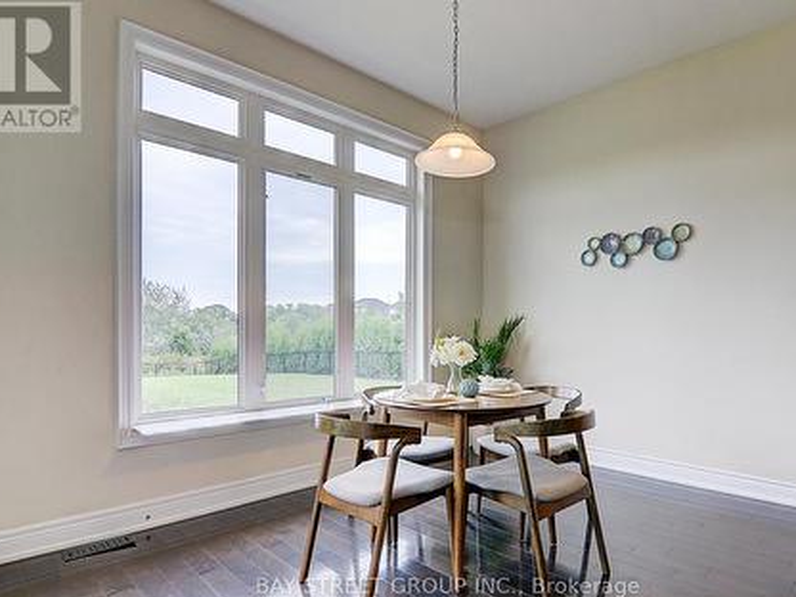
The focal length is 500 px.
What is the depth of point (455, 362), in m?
2.566
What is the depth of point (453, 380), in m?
2.766
